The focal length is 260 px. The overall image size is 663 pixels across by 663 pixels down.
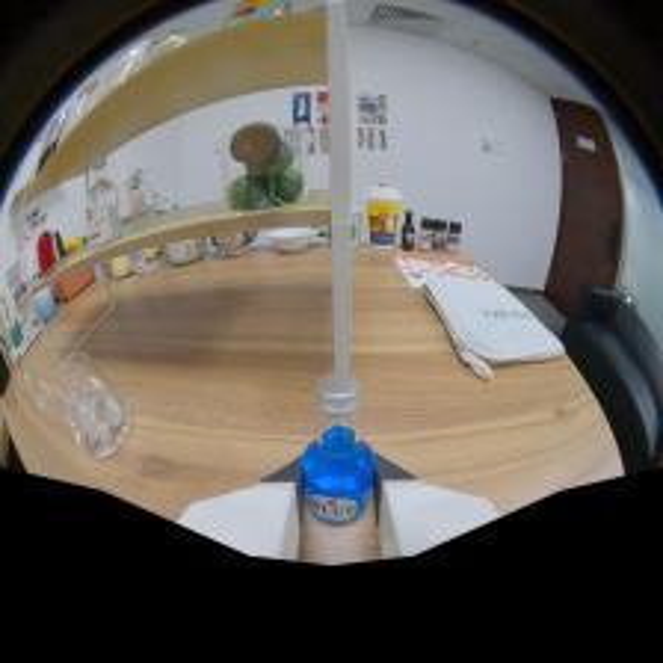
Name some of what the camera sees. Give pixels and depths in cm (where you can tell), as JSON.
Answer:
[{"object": "folded white cloth", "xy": [492, 321], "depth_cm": 29.6}, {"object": "dark door", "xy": [587, 184]}, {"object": "wooden table", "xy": [267, 371], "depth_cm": 26.1}, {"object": "small blue bottle", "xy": [338, 478], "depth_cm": 9.8}, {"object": "clear glass", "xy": [93, 412]}, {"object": "printed sheet", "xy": [433, 270], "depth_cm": 48.8}]

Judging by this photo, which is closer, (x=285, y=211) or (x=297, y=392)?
(x=285, y=211)

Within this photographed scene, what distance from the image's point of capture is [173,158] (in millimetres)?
1366

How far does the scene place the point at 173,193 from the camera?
1.524 metres

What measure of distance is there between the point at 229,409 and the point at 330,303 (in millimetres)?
216

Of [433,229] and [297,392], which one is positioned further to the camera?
[433,229]

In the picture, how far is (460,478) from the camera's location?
0.157 meters

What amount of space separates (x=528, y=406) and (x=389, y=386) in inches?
6.14

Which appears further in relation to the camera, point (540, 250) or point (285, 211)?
point (540, 250)

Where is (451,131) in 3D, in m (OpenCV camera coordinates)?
(0.935, -1.577, 1.363)

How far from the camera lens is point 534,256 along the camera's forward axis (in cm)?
192.9

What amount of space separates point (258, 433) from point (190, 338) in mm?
185

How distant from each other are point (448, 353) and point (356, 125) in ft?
6.237

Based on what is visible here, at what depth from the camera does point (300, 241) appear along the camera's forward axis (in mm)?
552

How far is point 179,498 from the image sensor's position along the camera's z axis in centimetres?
14.0

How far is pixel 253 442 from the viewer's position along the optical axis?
0.627 feet

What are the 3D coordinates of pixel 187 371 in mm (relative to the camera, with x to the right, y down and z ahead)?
(-162, 43, 258)

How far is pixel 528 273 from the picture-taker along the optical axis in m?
2.048
